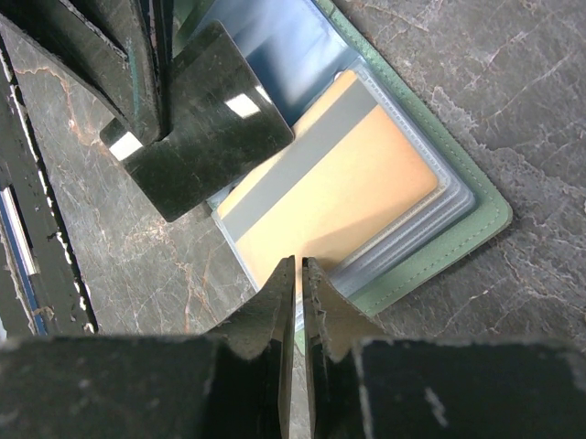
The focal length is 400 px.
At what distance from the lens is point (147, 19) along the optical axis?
14.8cm

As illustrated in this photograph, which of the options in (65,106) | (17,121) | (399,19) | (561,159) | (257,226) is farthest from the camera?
(17,121)

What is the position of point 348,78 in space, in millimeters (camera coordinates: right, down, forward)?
(20, -51, 141)

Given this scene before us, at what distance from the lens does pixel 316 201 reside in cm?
15.1

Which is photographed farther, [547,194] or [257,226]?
[257,226]

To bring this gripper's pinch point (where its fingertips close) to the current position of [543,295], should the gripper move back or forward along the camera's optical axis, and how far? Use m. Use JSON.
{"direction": "back", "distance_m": 0.020}

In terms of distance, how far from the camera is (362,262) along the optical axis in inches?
5.52

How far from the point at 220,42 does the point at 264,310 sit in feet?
0.370

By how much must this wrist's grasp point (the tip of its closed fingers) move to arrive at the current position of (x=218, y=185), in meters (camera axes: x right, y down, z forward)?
(-0.035, -0.032, 0.026)

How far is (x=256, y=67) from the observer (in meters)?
0.167

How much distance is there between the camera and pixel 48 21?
0.508ft

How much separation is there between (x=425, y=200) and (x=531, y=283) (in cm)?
4.7

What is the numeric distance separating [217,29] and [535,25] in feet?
0.367

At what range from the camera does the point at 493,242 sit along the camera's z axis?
5.35 inches

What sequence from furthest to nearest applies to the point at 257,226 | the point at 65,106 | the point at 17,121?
the point at 17,121, the point at 65,106, the point at 257,226

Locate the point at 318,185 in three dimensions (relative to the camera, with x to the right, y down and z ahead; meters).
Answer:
(0.010, -0.013, 0.150)

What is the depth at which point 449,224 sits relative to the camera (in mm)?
131

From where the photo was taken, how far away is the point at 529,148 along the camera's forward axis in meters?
0.127

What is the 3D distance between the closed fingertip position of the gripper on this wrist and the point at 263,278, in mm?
24

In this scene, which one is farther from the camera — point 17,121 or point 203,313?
point 17,121

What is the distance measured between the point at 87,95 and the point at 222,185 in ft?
0.429

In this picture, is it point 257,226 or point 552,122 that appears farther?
point 257,226

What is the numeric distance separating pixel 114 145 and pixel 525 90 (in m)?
0.169

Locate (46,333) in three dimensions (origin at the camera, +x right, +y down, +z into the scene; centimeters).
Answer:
(-18.4, 8.5, 29.8)

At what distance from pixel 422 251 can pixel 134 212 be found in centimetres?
16.8

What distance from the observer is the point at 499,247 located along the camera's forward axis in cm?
13.5

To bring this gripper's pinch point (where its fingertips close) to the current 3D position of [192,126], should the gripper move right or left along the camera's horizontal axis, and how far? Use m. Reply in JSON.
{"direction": "left", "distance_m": 0.045}
